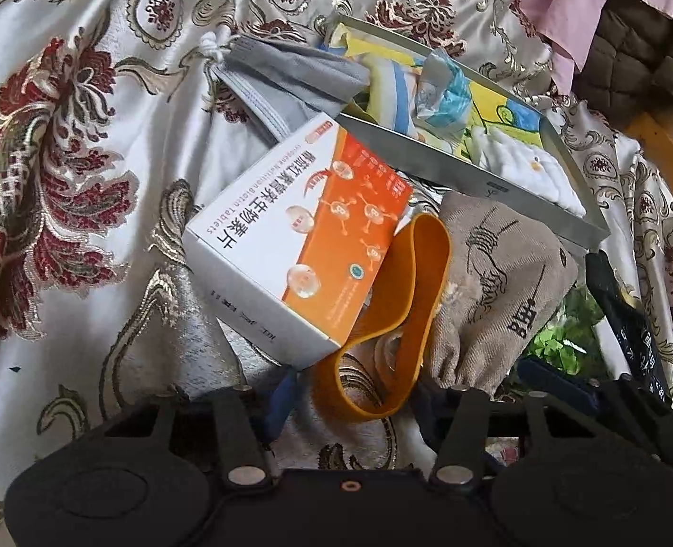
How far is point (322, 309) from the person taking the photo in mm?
138

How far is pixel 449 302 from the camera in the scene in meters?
0.173

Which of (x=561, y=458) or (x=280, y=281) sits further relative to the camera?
(x=280, y=281)

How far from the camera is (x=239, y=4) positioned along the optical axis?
28.3 centimetres

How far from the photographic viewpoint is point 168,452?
0.202 feet

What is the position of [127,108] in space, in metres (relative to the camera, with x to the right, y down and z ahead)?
(-0.131, -0.104, 0.177)

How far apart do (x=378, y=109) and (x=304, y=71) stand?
7.4 centimetres

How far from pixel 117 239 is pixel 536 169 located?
344 mm

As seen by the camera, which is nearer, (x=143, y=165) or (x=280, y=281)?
(x=280, y=281)

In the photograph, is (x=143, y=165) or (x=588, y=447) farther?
(x=143, y=165)

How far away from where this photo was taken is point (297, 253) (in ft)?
0.472

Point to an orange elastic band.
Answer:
(381, 341)

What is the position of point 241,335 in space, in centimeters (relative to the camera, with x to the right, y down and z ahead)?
(-4.4, 2.8, 15.8)

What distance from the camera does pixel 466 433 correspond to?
0.239 ft

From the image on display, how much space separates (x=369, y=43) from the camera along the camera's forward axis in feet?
1.279

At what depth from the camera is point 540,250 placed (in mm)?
182

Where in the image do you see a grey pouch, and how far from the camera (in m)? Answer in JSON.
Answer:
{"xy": [295, 80], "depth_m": 0.204}

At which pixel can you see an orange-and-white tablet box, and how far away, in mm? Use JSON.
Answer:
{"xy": [300, 246], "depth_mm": 146}

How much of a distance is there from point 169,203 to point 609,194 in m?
0.528

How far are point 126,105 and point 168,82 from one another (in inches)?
1.58
